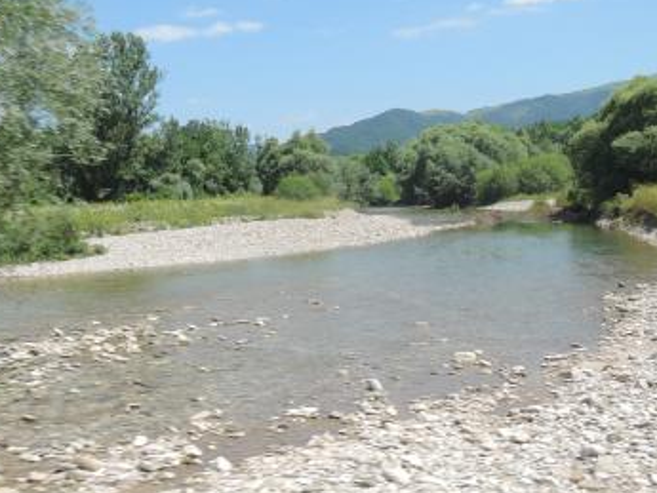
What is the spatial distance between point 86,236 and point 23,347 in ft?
100

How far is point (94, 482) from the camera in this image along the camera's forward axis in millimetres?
9813

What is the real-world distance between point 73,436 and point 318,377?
524cm

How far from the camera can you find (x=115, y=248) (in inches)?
1710

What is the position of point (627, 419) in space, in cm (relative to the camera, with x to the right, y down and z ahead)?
(431, 252, 1156)

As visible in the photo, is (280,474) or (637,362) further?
(637,362)

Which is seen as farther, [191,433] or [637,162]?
[637,162]

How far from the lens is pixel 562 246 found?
41034 millimetres

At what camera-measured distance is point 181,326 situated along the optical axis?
68.6ft

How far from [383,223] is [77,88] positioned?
169 feet

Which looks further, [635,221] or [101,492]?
[635,221]

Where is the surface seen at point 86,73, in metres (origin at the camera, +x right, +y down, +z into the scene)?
(-4.50, -3.22, 14.19)

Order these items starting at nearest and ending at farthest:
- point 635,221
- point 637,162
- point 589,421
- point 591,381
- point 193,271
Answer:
point 589,421 < point 591,381 < point 193,271 < point 635,221 < point 637,162

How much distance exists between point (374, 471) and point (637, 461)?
3229mm

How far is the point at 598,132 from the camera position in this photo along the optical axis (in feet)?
201

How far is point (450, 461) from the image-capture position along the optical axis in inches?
398

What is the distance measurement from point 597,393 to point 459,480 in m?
4.78

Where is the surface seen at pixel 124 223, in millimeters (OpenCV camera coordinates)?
(-14641, -1631, 54783)

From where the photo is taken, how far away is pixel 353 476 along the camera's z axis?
9671mm

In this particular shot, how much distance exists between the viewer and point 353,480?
31.3 ft

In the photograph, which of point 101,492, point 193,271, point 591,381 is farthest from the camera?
point 193,271

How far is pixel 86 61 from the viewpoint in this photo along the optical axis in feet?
47.1

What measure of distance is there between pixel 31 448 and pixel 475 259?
2774 cm
